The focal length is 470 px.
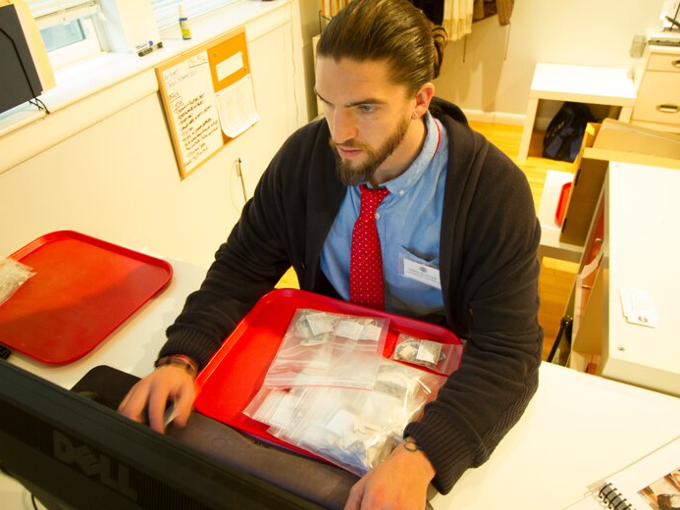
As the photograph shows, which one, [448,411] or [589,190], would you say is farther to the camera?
[589,190]

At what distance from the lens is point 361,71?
0.84m

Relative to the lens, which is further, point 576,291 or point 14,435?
point 576,291

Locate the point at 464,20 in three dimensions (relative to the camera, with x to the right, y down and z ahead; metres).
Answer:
(0.79, -1.48, 2.94)

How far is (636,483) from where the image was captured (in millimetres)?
716

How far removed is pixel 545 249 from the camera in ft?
6.62

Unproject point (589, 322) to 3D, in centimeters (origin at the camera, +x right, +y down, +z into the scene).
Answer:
(80, 22, 149)

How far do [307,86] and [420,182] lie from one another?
2148 millimetres

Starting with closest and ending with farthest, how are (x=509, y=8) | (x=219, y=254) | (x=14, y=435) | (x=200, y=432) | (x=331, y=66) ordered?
(x=14, y=435)
(x=200, y=432)
(x=331, y=66)
(x=219, y=254)
(x=509, y=8)

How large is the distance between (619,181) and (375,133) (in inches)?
37.7

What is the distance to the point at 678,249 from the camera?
3.77 ft

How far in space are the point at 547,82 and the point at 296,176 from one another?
101 inches

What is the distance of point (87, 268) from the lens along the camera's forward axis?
3.53 ft

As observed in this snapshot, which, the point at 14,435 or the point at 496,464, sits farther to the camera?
the point at 496,464

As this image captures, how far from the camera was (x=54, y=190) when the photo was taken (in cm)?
134

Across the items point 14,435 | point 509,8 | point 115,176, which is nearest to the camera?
point 14,435

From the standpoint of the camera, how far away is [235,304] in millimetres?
1013

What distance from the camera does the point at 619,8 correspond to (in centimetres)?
294

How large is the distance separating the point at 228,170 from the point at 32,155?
102 cm

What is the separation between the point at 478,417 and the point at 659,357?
45 centimetres

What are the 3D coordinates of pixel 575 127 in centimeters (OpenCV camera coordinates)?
(158, -86, 312)

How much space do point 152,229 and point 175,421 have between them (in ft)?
3.87

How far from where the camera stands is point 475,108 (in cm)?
364
